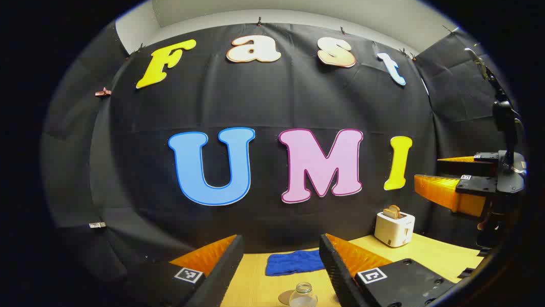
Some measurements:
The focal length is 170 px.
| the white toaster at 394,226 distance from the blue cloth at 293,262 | 48 centimetres. |
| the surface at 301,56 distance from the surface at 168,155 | 72 centimetres. |
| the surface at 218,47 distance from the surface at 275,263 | 109 centimetres. |
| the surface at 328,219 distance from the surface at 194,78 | 88 centimetres. |
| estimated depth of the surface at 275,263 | 52 centimetres. |
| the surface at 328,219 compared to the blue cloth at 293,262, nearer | The blue cloth at 293,262. |
